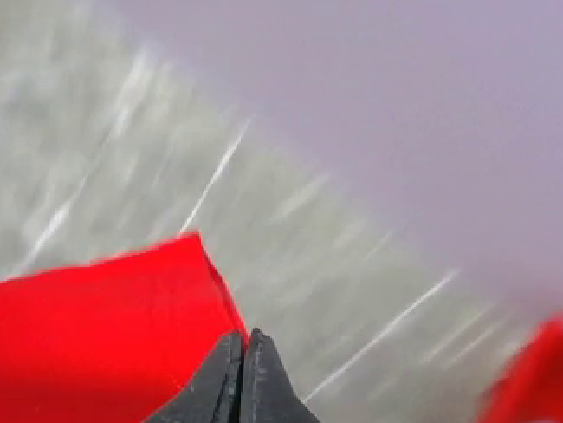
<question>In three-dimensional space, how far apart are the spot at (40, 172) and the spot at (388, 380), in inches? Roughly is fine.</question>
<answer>Around 14 in</answer>
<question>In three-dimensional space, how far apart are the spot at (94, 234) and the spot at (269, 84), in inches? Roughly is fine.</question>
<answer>Around 8 in</answer>
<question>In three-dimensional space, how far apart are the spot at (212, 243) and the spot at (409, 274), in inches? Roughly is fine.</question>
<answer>Around 7 in</answer>
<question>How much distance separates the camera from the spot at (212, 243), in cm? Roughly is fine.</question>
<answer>Around 59 cm</answer>
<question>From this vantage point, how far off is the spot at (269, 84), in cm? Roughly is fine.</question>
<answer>Around 62 cm</answer>
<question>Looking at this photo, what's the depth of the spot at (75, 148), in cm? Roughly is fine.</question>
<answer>Around 60 cm</answer>
